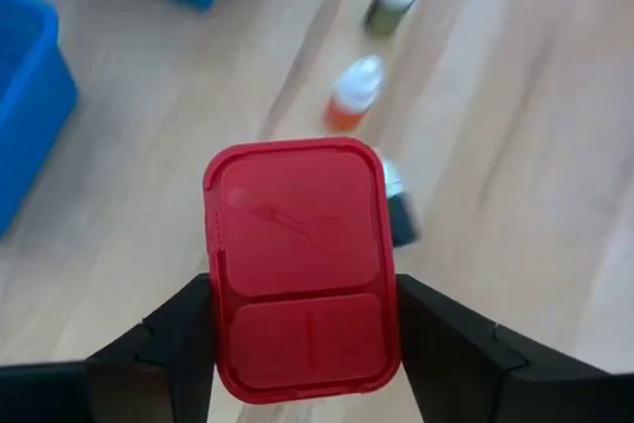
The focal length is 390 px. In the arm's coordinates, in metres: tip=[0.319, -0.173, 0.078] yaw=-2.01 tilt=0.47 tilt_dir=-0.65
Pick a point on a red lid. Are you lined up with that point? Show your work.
Red lid: pixel (297, 241)
Where the gripper would land: (307, 289)
Gap right in the image ≈ -0.005 m
Gap up in the image ≈ 0.012 m
Image right, in the arm's axes = (cos(yaw), sin(yaw)) = (cos(-2.01), sin(-2.01)) = (-0.425, -0.905)
Image up, in the arm's axes = (-sin(yaw), cos(yaw)) = (0.905, -0.425)
Move = gap right × image right + gap up × image up = -0.005 × (-0.425, -0.905) + 0.012 × (0.905, -0.425) = (0.013, -0.001) m
Goal = tip + move = (0.319, -0.173) + (0.013, -0.001) = (0.332, -0.174) m
Length of the move = √(0.013² + (-0.001)²) = 0.013 m
Lined up (within 0.02 m)? 0.013 < 0.02, so yes
